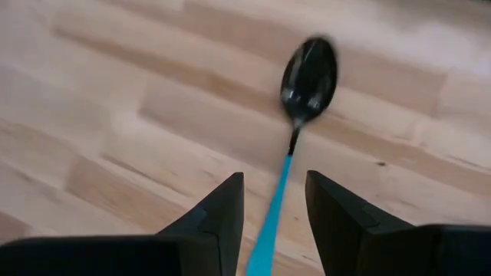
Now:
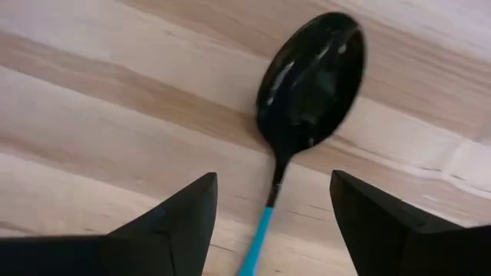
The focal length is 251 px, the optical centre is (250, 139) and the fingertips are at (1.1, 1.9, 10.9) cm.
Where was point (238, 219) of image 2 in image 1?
[267, 170]
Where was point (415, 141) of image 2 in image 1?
[387, 118]
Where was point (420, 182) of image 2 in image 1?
[397, 147]
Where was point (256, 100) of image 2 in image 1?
[280, 89]
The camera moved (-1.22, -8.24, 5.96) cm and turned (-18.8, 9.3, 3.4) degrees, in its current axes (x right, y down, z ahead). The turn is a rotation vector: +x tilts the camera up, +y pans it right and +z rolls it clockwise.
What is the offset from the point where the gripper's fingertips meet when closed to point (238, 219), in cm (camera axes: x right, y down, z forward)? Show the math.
In image 1: (267, 170)
Lens distortion: small
With the camera's turn undone = (267, 170) rotated by (18.8, -9.3, -3.4) degrees = (225, 87)
Disparity in y = 87 - 219 = -132 px
Pixels from centre = 87 - 139 = -52 px
Depth = (focal length * move down - pixels from centre * move ahead) / disparity = (251 * (-8.24) - (-52) * 5.96) / (-132) = (-2068.24 - (-309.92)) / (-132) = -1758.32 / (-132) = 13.3 cm
Right of the camera = (x - centre x) * depth / focal length = (238 - 250) * 13.3 / 251 = -0.6 cm
Down from the camera = (y - centre y) * depth / focal length = (219 - 139) * 13.3 / 251 = 4.2 cm
From the fingertips = (right, down, depth) - fingertips = (-0.6, 4.2, 13.3) - (1.1, 1.9, 10.9) = (-1.7, 2.3, 2.4) cm
Would closing now pinch that exact spot? no
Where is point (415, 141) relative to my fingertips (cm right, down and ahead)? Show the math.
In image 1: (387, 118)
Lens distortion: small
With the camera's turn undone = (387, 118) rotated by (18.8, -9.3, -3.4) degrees = (343, 27)
Disparity in y = 27 - 141 = -114 px
Pixels from centre = 27 - 139 = -112 px
Depth = (focal length * move down - pixels from centre * move ahead) / disparity = (251 * (-8.24) - (-112) * 5.96) / (-114) = (-2068.24 - (-667.52)) / (-114) = -1400.72 / (-114) = 12.3 cm
Right of the camera = (x - centre x) * depth / focal length = (415 - 250) * 12.3 / 251 = 8.1 cm
Down from the camera = (y - centre y) * depth / focal length = (141 - 139) * 12.3 / 251 = 0.1 cm
From the fingertips = (right, down, depth) - fingertips = (8.1, 0.1, 12.3) - (1.1, 1.9, 10.9) = (7.0, -1.8, 1.4) cm
Would closing now pinch that exact spot? no
